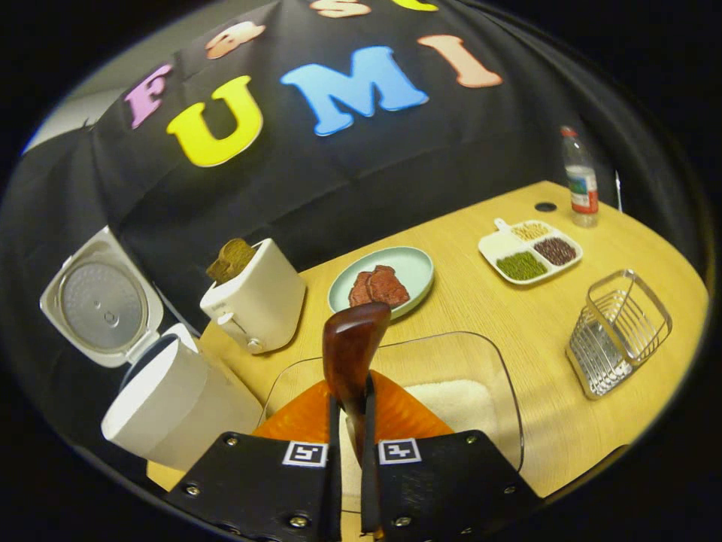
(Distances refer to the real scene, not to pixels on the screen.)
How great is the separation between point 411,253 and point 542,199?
40.6cm

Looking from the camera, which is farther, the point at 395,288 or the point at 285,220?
the point at 285,220

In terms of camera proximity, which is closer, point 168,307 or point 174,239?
point 174,239

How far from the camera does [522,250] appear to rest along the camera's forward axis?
1.183ft

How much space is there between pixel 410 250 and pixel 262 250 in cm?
30.2

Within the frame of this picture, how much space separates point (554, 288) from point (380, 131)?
586 mm

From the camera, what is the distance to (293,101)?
501mm

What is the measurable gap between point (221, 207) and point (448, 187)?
69.9cm

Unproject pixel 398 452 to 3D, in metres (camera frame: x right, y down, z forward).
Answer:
(0.014, 0.069, 0.058)

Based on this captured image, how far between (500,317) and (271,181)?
67.9cm

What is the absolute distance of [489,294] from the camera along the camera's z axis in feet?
1.08

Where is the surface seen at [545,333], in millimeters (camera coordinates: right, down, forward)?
(234, 86, 227)

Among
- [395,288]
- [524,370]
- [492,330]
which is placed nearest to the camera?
[524,370]

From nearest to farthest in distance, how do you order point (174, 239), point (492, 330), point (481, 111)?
point (492, 330) → point (481, 111) → point (174, 239)

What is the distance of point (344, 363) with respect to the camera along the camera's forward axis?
93 mm

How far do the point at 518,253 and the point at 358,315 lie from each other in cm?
39.1

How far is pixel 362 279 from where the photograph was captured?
19.19 inches

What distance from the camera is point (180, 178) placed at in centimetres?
57.1

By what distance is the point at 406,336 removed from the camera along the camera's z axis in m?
0.34

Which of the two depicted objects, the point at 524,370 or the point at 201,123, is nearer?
the point at 524,370

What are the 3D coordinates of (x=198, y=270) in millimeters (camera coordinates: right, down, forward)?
(-598, -4, 741)

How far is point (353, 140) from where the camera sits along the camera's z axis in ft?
1.87

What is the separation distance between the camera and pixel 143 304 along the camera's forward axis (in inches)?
12.39
